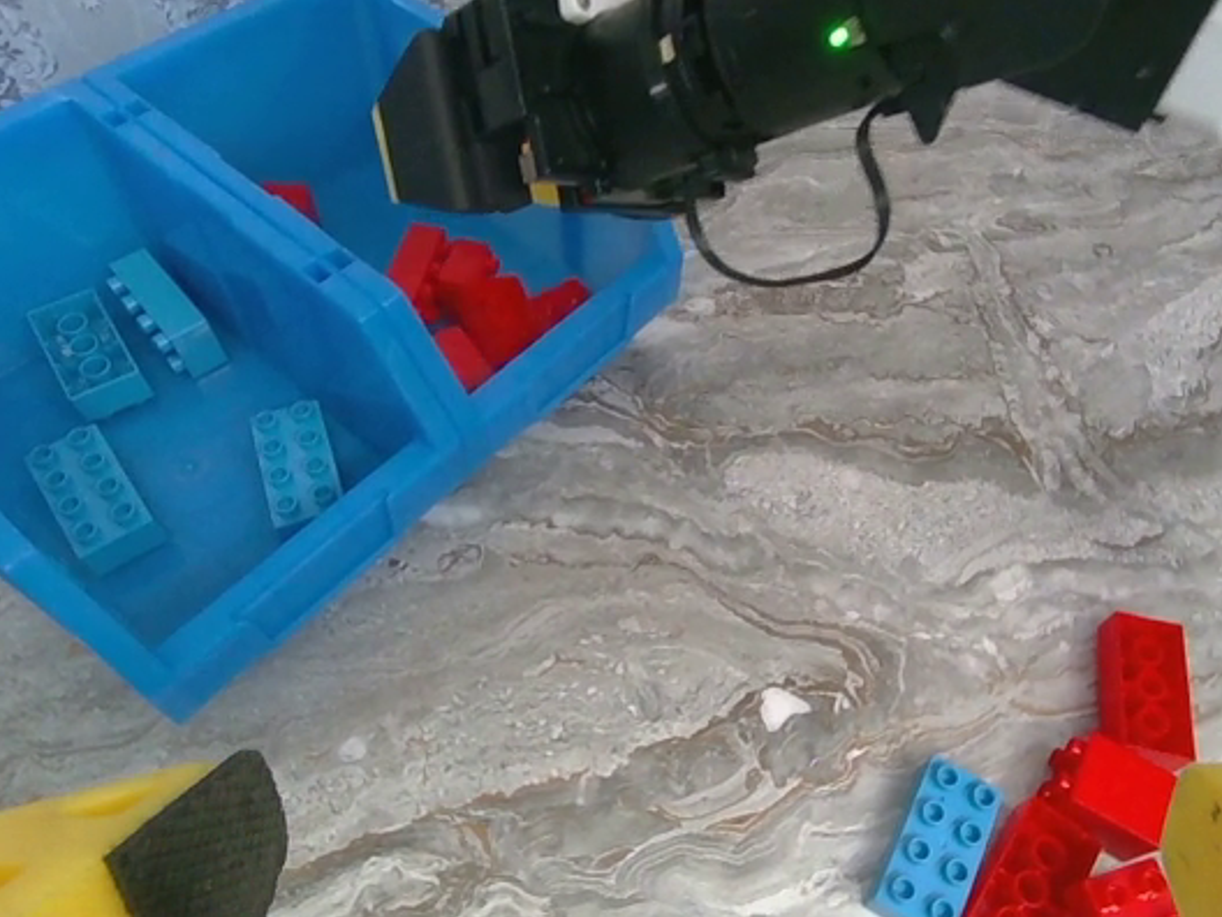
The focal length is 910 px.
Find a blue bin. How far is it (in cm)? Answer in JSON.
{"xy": [276, 598], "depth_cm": 35.0}
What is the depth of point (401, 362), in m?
0.36
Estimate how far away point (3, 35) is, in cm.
42.5
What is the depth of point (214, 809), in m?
0.08
